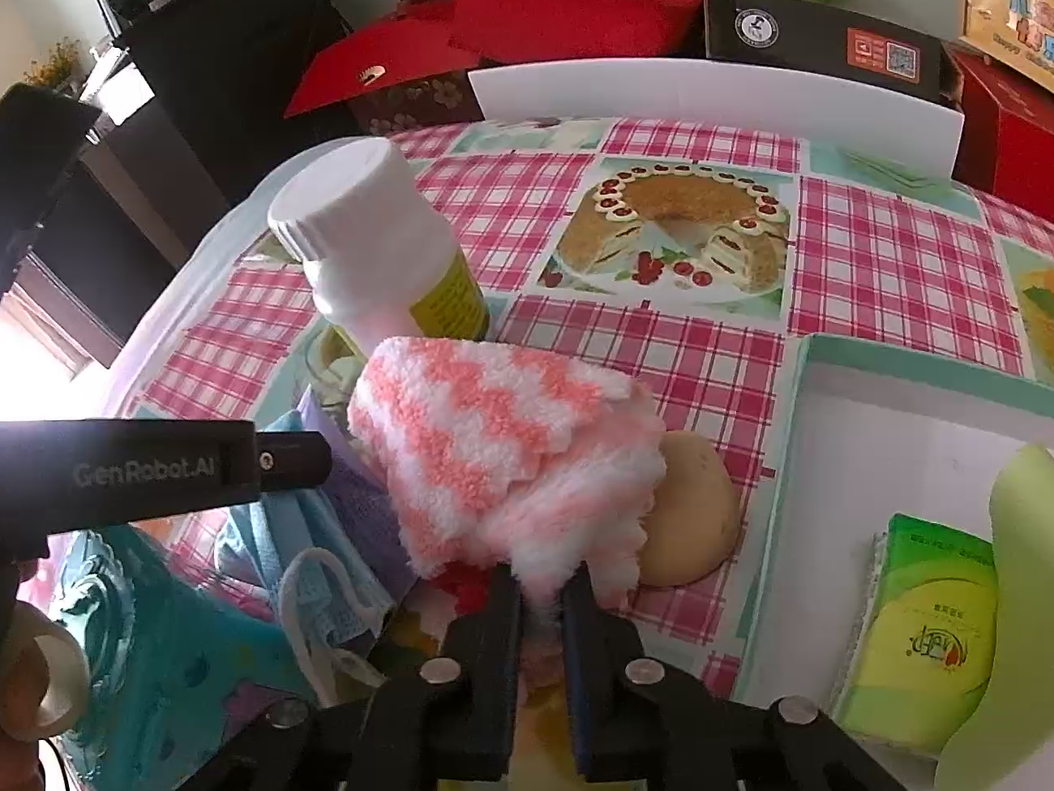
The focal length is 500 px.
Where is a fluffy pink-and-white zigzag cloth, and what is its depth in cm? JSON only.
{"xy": [527, 459], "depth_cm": 11.9}
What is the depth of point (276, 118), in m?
0.492
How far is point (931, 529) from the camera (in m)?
0.105
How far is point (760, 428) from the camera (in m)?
0.163
